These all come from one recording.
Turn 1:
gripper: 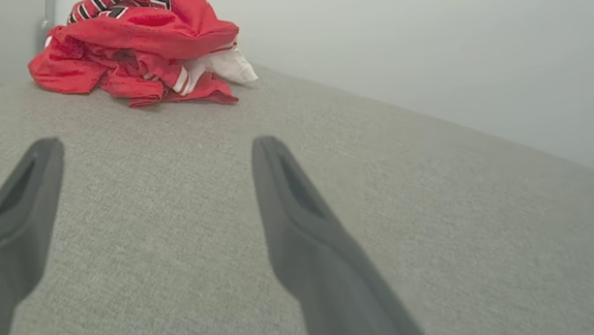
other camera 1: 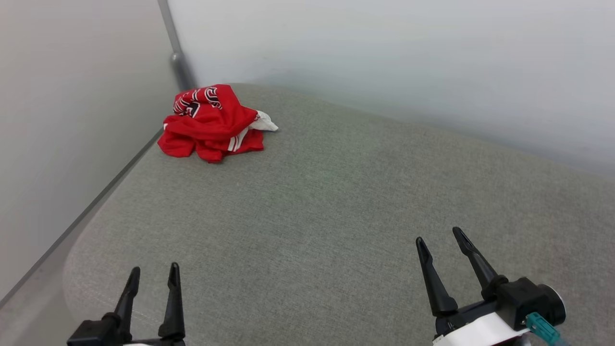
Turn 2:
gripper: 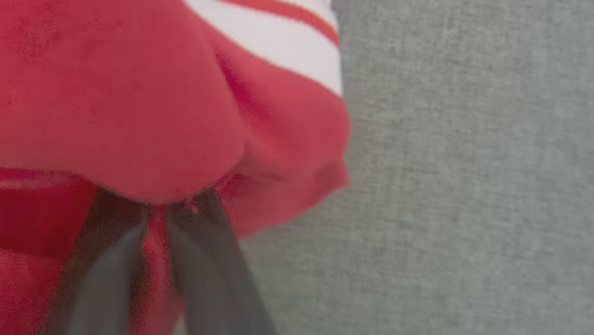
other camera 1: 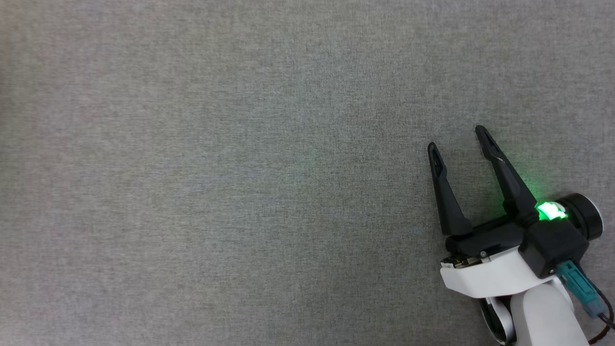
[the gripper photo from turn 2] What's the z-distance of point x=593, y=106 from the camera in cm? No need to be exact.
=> ~15 cm
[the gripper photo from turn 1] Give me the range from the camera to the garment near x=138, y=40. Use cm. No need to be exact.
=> ~37 cm
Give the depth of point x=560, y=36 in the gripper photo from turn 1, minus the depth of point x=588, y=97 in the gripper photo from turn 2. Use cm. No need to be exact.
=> 56 cm
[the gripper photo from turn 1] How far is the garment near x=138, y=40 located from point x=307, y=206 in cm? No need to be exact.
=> ~34 cm
